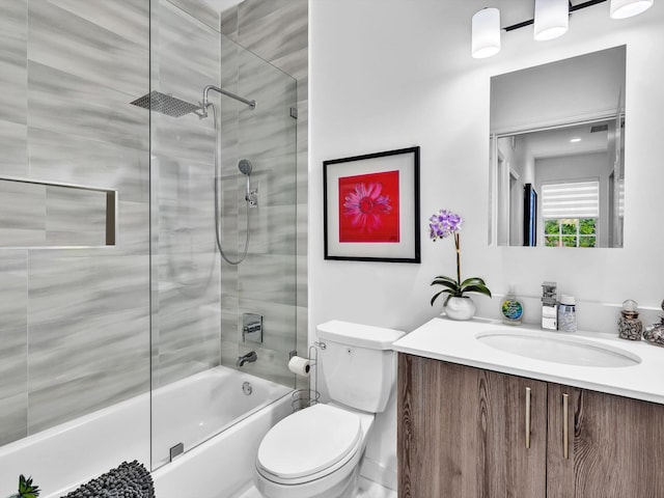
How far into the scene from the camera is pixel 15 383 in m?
1.47

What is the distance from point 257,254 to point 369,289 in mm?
659

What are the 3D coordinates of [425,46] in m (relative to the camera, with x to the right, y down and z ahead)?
(0.44, -0.96, 1.62)

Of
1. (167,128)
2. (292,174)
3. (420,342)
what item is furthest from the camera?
(292,174)

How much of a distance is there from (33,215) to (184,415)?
1112mm

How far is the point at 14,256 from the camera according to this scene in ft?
4.84

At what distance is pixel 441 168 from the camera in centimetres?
159

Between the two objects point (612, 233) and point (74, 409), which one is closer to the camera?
point (612, 233)

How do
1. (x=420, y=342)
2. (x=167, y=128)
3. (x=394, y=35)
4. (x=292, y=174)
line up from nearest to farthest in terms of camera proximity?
(x=420, y=342) → (x=167, y=128) → (x=394, y=35) → (x=292, y=174)

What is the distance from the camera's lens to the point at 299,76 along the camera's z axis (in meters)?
2.07

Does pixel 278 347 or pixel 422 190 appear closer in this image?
pixel 422 190

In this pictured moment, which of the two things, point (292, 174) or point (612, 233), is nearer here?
point (612, 233)

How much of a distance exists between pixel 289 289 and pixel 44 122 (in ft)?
4.66

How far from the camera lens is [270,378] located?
6.45 ft

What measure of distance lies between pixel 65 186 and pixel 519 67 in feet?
6.58

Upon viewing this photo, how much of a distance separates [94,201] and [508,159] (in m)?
1.97

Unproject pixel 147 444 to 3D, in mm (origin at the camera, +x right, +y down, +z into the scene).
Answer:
(-948, 1007, 1762)

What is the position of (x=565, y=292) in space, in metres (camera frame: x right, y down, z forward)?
(0.91, 0.17, 1.33)

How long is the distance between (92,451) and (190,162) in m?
1.41

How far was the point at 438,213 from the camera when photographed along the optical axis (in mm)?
1598

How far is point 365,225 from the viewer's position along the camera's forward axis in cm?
182

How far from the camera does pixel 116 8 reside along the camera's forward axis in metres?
1.78

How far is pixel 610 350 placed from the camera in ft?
3.67
